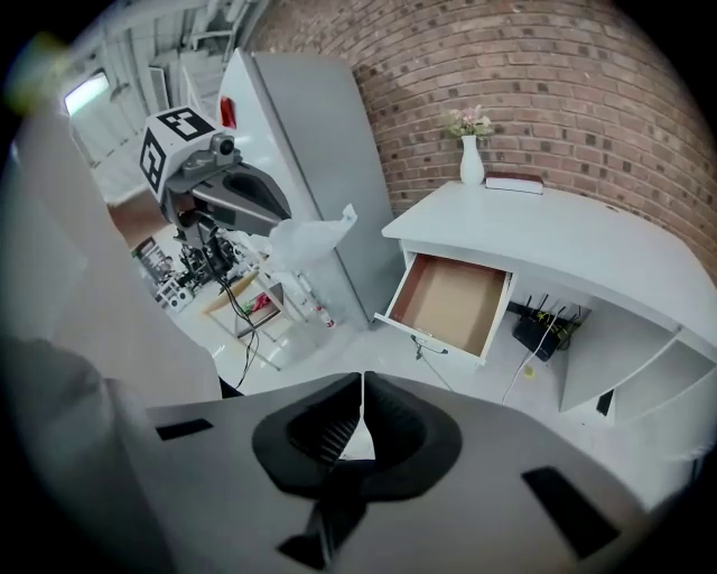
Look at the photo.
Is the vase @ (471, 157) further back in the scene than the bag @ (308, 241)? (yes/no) yes
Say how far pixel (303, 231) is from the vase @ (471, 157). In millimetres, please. 872
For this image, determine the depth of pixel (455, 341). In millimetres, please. 498
